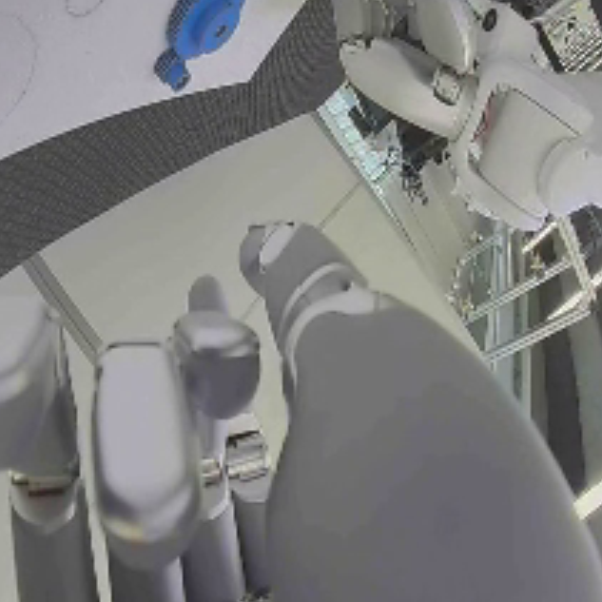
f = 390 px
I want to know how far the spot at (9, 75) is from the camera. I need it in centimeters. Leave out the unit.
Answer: 15.5
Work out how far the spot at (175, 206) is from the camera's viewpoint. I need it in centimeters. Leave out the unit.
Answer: 103.3
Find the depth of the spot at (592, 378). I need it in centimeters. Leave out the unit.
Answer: 203.7
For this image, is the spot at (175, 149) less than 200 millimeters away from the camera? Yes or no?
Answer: No
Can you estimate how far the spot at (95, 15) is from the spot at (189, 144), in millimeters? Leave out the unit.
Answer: 276
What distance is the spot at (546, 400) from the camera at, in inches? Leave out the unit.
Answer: 86.1
